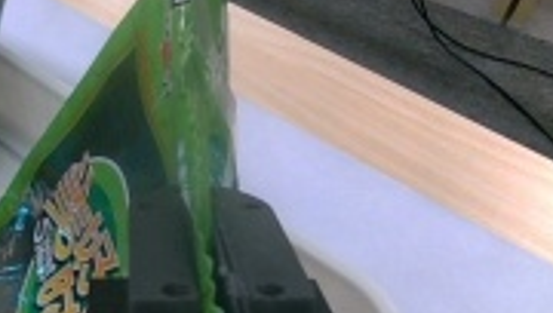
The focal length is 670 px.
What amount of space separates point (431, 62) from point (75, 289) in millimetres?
1294

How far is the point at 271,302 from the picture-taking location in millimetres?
75

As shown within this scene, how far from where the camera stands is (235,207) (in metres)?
0.098

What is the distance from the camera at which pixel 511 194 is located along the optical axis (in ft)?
0.929

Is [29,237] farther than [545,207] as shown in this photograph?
No

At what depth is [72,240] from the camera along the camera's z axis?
0.454ft

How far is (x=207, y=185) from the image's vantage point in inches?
3.88

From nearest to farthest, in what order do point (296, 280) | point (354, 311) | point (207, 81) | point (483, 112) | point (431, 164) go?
point (296, 280) → point (207, 81) → point (354, 311) → point (431, 164) → point (483, 112)

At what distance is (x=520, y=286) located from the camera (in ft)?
0.786

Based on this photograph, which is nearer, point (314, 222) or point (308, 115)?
point (314, 222)

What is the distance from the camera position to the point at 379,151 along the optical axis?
0.950 feet

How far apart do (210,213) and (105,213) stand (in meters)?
0.041

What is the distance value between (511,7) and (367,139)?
1225 mm

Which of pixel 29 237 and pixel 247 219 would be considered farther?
pixel 29 237

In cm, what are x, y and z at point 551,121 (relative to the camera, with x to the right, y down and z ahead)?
(47.1, -5.8, 130.7)

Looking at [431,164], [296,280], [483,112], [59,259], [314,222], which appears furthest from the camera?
[483,112]

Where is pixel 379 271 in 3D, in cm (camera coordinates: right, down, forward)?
(3.3, 3.9, 23.5)

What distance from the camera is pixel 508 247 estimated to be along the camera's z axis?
249mm

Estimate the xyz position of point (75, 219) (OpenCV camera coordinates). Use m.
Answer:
(-0.044, 0.014, 0.141)

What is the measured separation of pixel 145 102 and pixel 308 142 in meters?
0.144

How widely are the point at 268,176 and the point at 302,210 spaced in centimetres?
1.9

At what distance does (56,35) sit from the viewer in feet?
0.964

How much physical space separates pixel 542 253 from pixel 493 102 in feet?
3.604
